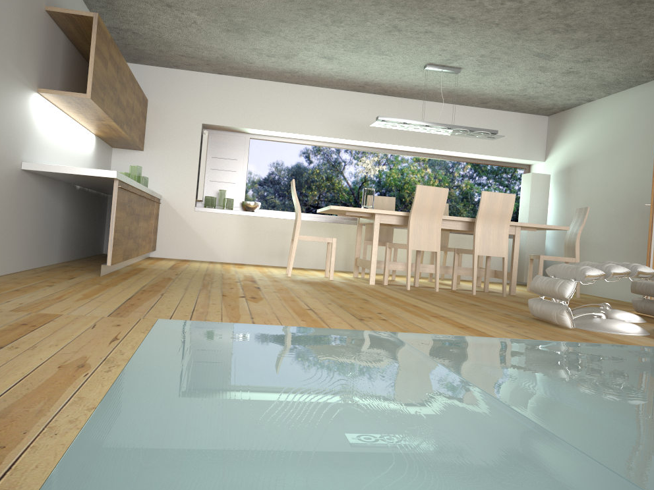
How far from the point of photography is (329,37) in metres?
5.82

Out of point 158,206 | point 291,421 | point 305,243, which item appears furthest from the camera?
point 305,243

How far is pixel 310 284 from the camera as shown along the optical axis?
17.4 ft

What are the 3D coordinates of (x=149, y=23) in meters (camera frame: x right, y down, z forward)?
(-1.79, -2.24, 5.83)

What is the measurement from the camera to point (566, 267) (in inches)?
151

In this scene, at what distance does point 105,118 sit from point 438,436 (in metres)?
4.73

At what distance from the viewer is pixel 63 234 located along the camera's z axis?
214 inches

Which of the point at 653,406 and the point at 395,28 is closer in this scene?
the point at 653,406

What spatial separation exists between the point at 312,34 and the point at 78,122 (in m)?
2.44

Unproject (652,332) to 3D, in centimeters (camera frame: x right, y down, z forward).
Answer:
(210, 57, 381)

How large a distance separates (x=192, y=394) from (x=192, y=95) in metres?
6.57

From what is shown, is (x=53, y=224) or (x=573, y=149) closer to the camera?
(x=53, y=224)

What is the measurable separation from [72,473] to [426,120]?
762cm

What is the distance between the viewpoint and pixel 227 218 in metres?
7.65

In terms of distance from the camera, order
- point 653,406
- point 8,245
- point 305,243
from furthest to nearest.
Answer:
1. point 305,243
2. point 8,245
3. point 653,406

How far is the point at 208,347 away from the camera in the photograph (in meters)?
2.17

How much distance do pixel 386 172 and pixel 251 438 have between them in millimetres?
7415

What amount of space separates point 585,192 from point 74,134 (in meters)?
6.02

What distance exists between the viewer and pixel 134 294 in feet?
11.7

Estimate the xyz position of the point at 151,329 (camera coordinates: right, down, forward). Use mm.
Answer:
(-726, 351, 2432)

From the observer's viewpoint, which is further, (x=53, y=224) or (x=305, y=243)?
(x=305, y=243)

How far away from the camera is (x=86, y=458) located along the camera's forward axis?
1088mm

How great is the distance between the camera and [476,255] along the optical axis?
226 inches
